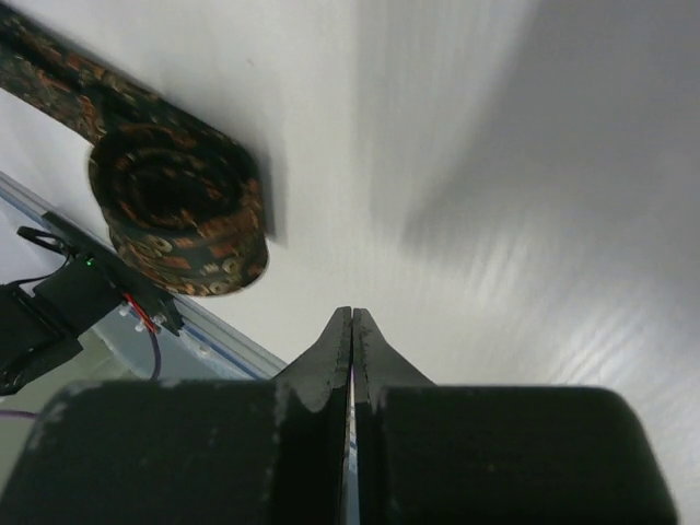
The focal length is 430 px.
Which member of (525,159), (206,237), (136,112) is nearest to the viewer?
(525,159)

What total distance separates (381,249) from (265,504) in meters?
0.163

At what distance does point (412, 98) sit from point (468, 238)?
5.4 centimetres

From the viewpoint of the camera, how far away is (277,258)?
0.809 feet

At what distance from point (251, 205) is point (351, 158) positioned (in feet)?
0.153

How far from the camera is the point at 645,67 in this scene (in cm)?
9.5

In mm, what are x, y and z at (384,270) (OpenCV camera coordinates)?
(15, -4, 197)

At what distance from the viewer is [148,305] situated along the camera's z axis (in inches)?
16.85

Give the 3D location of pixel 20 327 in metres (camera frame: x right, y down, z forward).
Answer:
(-0.288, 0.039, 0.365)

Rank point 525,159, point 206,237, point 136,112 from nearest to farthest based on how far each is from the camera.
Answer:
point 525,159 → point 206,237 → point 136,112

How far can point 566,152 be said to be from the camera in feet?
0.386

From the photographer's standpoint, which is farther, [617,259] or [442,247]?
[442,247]

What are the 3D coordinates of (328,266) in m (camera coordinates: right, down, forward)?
(-0.012, -0.007, 0.222)

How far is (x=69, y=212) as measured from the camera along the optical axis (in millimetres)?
422

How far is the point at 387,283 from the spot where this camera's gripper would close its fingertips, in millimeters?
58

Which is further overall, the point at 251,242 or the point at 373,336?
the point at 251,242

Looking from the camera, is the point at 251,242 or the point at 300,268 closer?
the point at 251,242

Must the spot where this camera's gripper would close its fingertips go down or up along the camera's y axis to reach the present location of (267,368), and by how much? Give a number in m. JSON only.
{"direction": "down", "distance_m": 0.056}

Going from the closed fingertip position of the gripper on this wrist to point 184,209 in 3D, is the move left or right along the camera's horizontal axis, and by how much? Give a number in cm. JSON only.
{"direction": "left", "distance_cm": 6.7}

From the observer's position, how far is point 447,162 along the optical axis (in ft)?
0.465

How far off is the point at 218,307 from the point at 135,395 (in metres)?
0.331

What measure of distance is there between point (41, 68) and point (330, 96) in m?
0.184

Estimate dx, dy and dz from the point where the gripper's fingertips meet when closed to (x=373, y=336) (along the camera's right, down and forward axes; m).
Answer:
(0.008, 0.000, -0.020)

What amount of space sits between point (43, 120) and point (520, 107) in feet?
1.144

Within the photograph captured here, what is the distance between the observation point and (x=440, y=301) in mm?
188

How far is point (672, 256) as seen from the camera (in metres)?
0.119

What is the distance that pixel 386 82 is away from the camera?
135 millimetres
